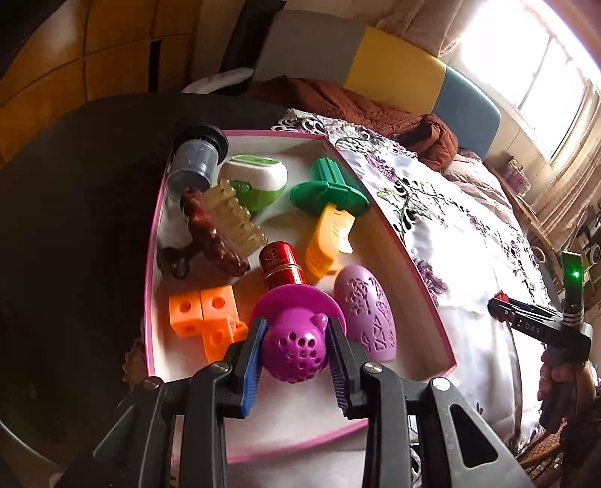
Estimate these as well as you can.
Tell me the distance between the camera and pixel (247, 220). -> 0.136 m
Can you tell me which is farther away, pixel (295, 168) or pixel (312, 312)? -> pixel (295, 168)
Estimate how far from the lens pixel (363, 353) is. -> 0.088 m
Tell me the distance from the viewpoint to pixel (354, 184). -> 0.227 m
Which is the more faraway one, pixel (282, 346) or pixel (369, 221)? -> pixel (369, 221)
